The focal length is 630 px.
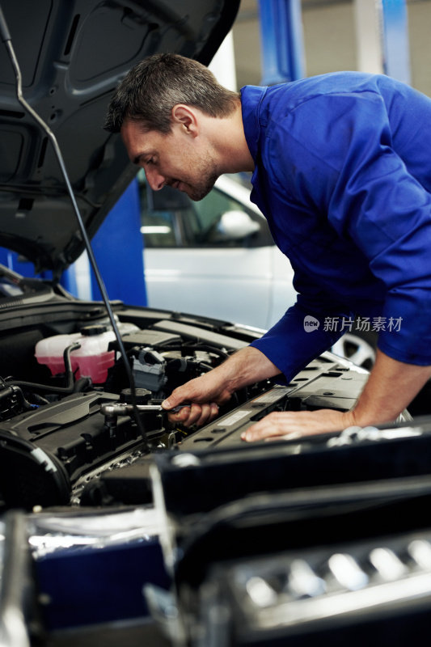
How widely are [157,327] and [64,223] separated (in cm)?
51

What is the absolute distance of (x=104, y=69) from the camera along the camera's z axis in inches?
76.0

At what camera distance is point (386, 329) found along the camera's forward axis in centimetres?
119

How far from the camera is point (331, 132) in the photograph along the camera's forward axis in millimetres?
1227

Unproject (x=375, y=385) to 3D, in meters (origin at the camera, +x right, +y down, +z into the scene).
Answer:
(0.30, 0.12, 1.19)

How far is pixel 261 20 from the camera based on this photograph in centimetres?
381

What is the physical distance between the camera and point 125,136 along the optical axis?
4.99 ft

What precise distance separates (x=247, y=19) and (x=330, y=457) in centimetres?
949

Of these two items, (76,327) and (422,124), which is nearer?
(422,124)

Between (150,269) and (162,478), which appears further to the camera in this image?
(150,269)

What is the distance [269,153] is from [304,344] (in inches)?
23.0

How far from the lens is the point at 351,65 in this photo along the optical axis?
959 cm

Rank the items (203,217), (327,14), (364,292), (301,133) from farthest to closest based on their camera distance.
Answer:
(327,14), (203,217), (364,292), (301,133)

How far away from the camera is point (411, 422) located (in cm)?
84

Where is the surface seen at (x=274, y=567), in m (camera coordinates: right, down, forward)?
(0.06, 0.24, 0.61)

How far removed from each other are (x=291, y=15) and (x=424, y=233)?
3073 mm

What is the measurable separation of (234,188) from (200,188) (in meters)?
2.37

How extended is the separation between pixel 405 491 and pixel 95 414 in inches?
35.4

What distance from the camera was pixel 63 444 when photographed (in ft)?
4.05

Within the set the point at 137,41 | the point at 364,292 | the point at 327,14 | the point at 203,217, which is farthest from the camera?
the point at 327,14

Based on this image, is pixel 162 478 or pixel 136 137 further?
pixel 136 137

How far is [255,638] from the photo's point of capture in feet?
1.73

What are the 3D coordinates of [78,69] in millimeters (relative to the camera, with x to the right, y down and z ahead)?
(-410, -760, 1881)
